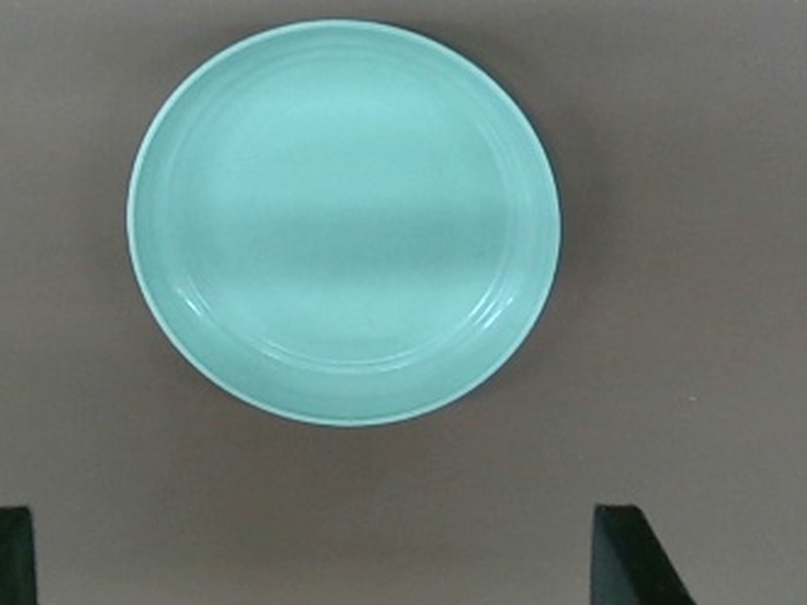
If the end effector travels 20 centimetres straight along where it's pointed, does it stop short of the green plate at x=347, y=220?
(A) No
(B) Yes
B
